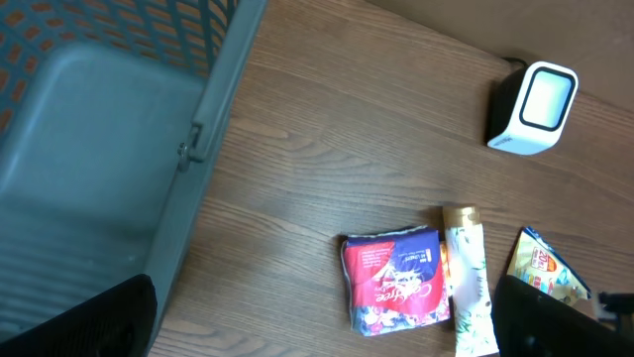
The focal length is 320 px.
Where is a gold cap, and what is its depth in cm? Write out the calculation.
Pixel: (461, 216)
Opposite edges: (444, 217), (478, 214)
Size in the image = √((478 − 444)² + (217 − 214)²) = 34 px
True size ≈ 4.5 cm
Depth = focal length × true size / size in the image = 320 × 4.5 / 34 = 42.4 cm
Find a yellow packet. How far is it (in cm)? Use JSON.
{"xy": [538, 266], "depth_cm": 50.9}
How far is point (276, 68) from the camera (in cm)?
47.9
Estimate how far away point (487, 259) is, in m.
0.503
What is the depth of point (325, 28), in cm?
50.2
